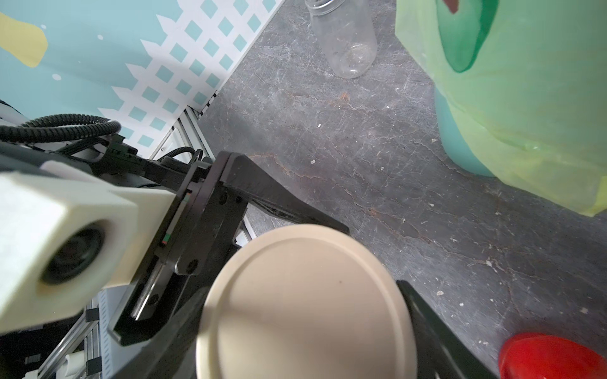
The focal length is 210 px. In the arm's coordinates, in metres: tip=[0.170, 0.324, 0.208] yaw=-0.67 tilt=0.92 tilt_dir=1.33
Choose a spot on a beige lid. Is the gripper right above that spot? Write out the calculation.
Beige lid: pixel (306, 313)
Spot straight below the gripper: (300, 304)
Error right in the image ~ 0.008 m
Error up in the image ~ -0.002 m
Image right, in the arm's axes = (cos(yaw), sin(yaw)) = (cos(-0.67), sin(-0.67)) = (0.784, -0.621)
Image up, in the arm's axes = (-sin(yaw), cos(yaw)) = (0.621, 0.784)
Move = error right * image right + error up * image up = 0.008 * (0.784, -0.621) + (-0.002) * (0.621, 0.784) = (0.005, -0.007) m
New position = tip + move = (0.170, 0.324) + (0.005, -0.007) = (0.175, 0.317) m
Length of the move = sqrt(0.005**2 + (-0.007)**2) = 0.009 m
Lined up (within 0.02 m)? 0.009 < 0.02, so yes
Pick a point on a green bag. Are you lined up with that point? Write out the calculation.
Green bag: pixel (464, 45)
Spot straight below the gripper: (300, 304)
Error right in the image ~ 0.081 m
Error up in the image ~ 0.100 m
Image right, in the arm's axes = (cos(yaw), sin(yaw)) = (cos(-0.67), sin(-0.67)) = (0.784, -0.621)
Image up, in the arm's axes = (-sin(yaw), cos(yaw)) = (0.621, 0.784)
Move = error right * image right + error up * image up = 0.081 * (0.784, -0.621) + 0.100 * (0.621, 0.784) = (0.126, 0.028) m
New position = tip + move = (0.170, 0.324) + (0.126, 0.028) = (0.296, 0.352) m
Length of the move = sqrt(0.126**2 + 0.028**2) = 0.129 m
Lined up (within 0.02 m)? 0.129 >= 0.02, so no
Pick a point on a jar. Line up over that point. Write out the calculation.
Jar: pixel (342, 24)
Spot straight below the gripper: (300, 304)
Error right in the image ~ 0.006 m
Error up in the image ~ 0.279 m
Image right, in the arm's axes = (cos(yaw), sin(yaw)) = (cos(-0.67), sin(-0.67)) = (0.784, -0.621)
Image up, in the arm's axes = (-sin(yaw), cos(yaw)) = (0.621, 0.784)
Move = error right * image right + error up * image up = 0.006 * (0.784, -0.621) + 0.279 * (0.621, 0.784) = (0.178, 0.215) m
New position = tip + move = (0.170, 0.324) + (0.178, 0.215) = (0.348, 0.539) m
Length of the move = sqrt(0.178**2 + 0.215**2) = 0.279 m
Lined up before the move (within 0.02 m)? 0.279 >= 0.02, so no
